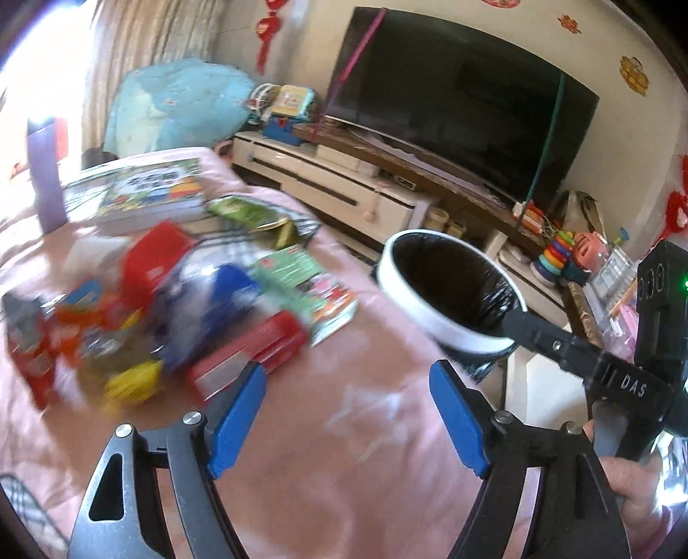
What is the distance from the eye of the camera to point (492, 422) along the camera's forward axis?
6.9 centimetres

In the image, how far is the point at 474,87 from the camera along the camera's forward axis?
729mm

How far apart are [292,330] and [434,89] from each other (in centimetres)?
115.7

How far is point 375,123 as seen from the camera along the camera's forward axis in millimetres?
1035

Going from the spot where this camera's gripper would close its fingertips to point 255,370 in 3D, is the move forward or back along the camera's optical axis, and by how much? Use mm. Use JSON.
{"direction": "back", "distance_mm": 30}

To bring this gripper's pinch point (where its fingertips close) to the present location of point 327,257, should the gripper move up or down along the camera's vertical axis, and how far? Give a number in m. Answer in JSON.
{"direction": "up", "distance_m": 0.072}

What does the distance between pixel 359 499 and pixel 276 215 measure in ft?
0.872

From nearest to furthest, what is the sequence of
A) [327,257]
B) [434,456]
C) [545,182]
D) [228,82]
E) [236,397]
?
[236,397] → [434,456] → [327,257] → [545,182] → [228,82]

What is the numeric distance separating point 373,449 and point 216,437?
0.384ft

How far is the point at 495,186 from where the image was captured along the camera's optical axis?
91.9cm

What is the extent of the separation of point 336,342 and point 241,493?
0.130m

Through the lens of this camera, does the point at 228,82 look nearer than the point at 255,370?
No

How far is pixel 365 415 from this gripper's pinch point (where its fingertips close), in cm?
5.9

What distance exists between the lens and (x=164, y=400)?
130mm

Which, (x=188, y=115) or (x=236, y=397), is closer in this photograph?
(x=236, y=397)

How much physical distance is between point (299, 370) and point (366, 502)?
0.100 metres

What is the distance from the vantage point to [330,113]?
1097 millimetres

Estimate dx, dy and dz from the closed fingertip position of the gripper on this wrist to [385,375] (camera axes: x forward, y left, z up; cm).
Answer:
(6.1, -2.8, -2.6)

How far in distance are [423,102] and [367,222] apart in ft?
1.958

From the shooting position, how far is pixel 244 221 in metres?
0.257

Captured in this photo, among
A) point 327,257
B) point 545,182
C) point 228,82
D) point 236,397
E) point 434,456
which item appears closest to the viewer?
point 236,397

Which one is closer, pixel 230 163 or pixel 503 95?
pixel 503 95

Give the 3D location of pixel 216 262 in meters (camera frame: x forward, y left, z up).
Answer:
(0.228, 0.124, 0.029)

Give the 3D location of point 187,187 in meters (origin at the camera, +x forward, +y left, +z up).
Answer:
(0.276, 0.207, 0.137)

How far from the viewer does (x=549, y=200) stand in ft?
2.784

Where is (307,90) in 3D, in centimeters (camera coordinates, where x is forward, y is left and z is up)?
(103.3, 20.3, 102.1)

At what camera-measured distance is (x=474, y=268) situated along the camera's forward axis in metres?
0.355
